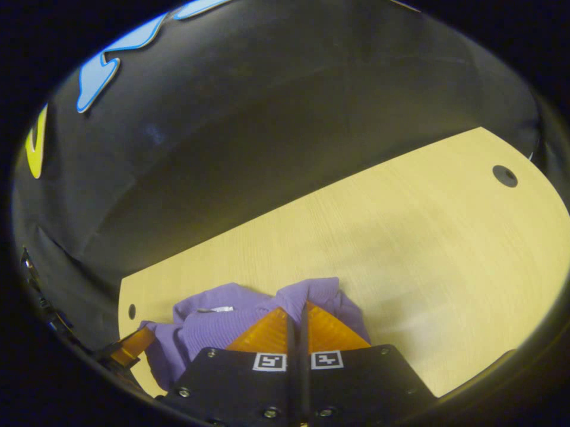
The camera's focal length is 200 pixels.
- point (296, 229) depth (from camera): 286 mm
- deeper of point (165, 222) and point (354, 245): point (165, 222)
- point (449, 267) ↔ point (296, 229) distance: 222 mm
- depth at point (307, 201): 315 mm
- farther target (point (265, 120), point (174, 221)): point (174, 221)
